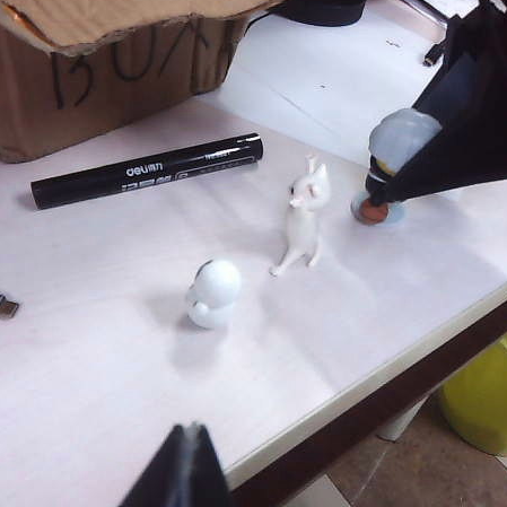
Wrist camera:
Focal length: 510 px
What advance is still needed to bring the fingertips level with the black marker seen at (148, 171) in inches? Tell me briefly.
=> Approximately 8.4 inches.
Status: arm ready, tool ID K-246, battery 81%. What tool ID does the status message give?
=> The tool ID is K-246.
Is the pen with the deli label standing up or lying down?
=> It is lying down on its side.
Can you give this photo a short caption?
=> Small figurines on a white tabletop
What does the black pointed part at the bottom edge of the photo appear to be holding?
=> Nothing
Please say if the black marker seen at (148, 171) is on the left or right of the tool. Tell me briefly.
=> It's left for the black marker seen at (148, 171).
